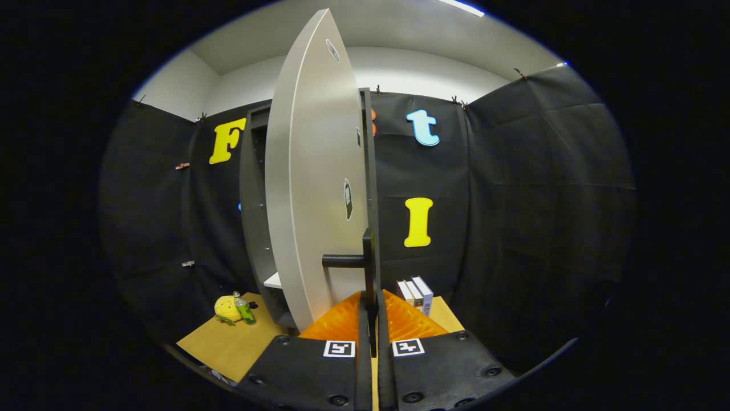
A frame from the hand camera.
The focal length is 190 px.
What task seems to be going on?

The gripper seems to be opening or closing a cabinet door by its handle.

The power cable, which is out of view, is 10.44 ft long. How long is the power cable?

10.44 ft

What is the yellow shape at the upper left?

A letter F

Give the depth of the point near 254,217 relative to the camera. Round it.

Somewhere near 0.46 m.

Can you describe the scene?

A gripper with orange fingers and black-and-white markers is in front of a cabinet with a pale grey door standing open. Black cloth with colourful letters hangs behind it. A yellow and green toy and some white book-like items sit on light wooden surfaces on either side.

